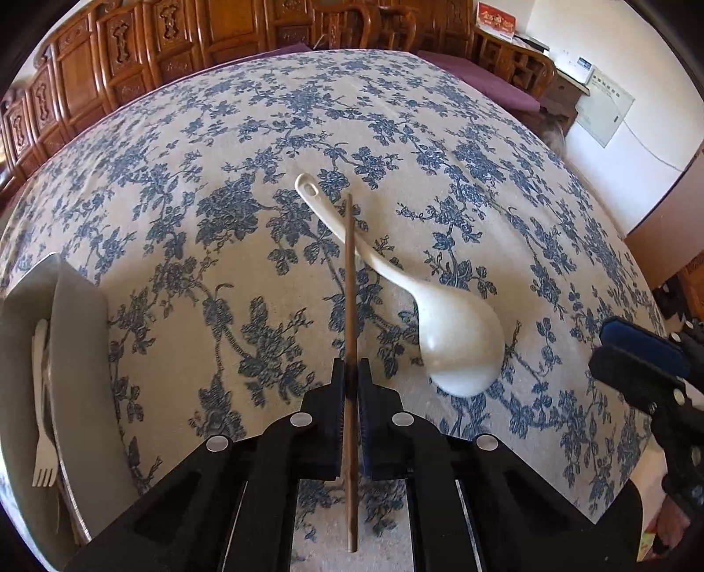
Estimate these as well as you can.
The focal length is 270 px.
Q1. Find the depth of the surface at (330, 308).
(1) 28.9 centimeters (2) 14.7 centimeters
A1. 2

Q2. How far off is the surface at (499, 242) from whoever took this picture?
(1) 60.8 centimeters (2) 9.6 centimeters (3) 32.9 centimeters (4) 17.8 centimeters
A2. 4

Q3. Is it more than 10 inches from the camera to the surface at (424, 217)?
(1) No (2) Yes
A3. 1

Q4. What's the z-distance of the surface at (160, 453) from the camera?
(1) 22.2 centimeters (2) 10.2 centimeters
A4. 2

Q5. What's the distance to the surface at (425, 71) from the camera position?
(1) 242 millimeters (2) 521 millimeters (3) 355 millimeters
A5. 3

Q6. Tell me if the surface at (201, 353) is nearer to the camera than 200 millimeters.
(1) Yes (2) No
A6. 1

